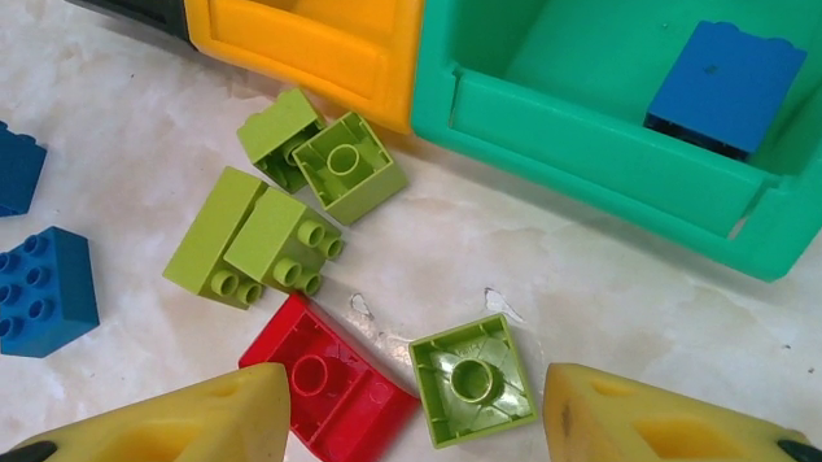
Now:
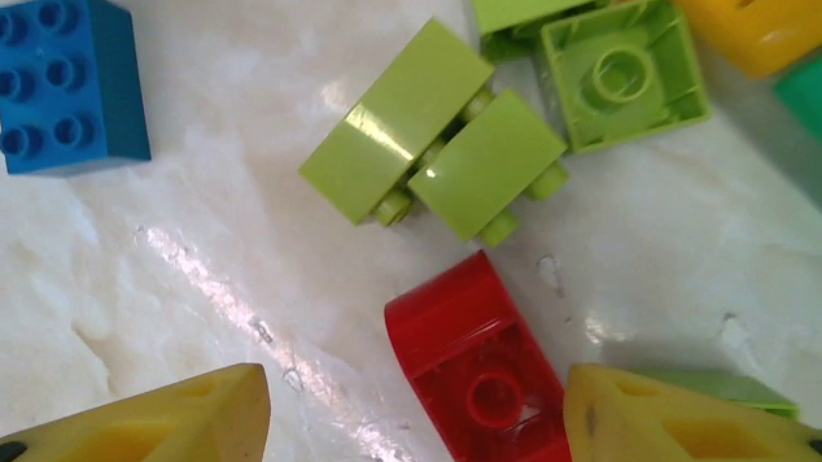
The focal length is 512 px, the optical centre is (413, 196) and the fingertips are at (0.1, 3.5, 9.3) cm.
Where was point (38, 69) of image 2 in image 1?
[22, 279]
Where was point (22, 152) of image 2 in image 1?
[8, 332]
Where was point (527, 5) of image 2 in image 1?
[274, 141]
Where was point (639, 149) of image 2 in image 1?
[395, 204]
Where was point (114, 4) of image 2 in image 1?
[74, 233]
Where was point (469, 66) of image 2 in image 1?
[249, 182]
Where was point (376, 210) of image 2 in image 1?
[211, 283]
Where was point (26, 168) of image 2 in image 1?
[13, 346]
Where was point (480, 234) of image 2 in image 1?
[270, 273]
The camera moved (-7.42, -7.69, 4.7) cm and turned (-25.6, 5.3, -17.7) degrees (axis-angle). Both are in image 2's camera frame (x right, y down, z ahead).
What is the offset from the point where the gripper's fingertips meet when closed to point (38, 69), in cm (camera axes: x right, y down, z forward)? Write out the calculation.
In image 1: (22, 279)
Lens distortion: small
Without the rotation = (22, 279) rotated by (25.6, -5.3, 17.7) degrees = (-69, -112)
Parallax in y = -112 - 69 = -181 px
Pixels from centre = -112 - 196 = -308 px
Depth = (focal length * move down - pixels from centre * move ahead) / parallax = (512 * (-7.69) - (-308) * 4.7) / (-181) = (-3937.28 - (-1447.6)) / (-181) = -2489.68 / (-181) = 13.8 cm
Right of the camera ~ -10.3 cm
Down from the camera ~ -3.5 cm
From the fingertips = (right, down, depth) - fingertips = (-10.3, -3.5, 13.8) - (0.1, 3.5, 9.3) = (-10.4, -7.0, 4.5) cm
Between the fingers? no
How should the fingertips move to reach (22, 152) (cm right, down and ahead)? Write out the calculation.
In image 1: (8, 332)
Lens distortion: small
Without the rotation = (8, 332) rotated by (25.6, -5.3, 17.7) degrees = (-82, -51)
Parallax in y = -51 - 152 = -203 px
Pixels from centre = -51 - 196 = -247 px
Depth = (focal length * move down - pixels from centre * move ahead) / parallax = (512 * (-7.69) - (-247) * 4.7) / (-203) = (-3937.28 - (-1160.9)) / (-203) = -2776.38 / (-203) = 13.7 cm
Right of the camera = (x - centre x) * depth / focal length = (22 - 413) * 13.7 / 512 = -10.5 cm
Down from the camera = (y - centre y) * depth / focal length = (152 - 196) * 13.7 / 512 = -1.2 cm
From the fingertips = (right, down, depth) - fingertips = (-10.5, -1.2, 13.7) - (0.1, 3.5, 9.3) = (-10.6, -4.7, 4.4) cm
Between the fingers? no
